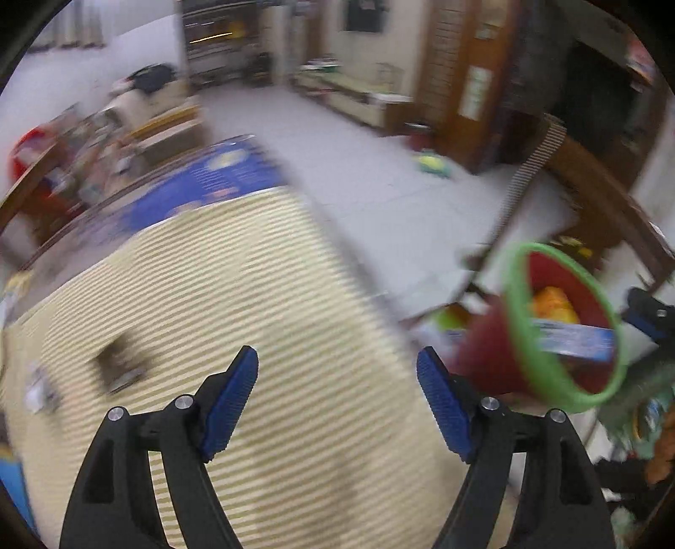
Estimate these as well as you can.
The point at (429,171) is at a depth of 6.0 ft.
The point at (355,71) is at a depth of 7.7 ft.
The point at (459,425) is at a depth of 0.2 ft.
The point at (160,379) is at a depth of 0.7 ft.
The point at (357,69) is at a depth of 7.6 ft.
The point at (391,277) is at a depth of 4.1 ft.
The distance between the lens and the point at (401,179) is 5.7 ft.
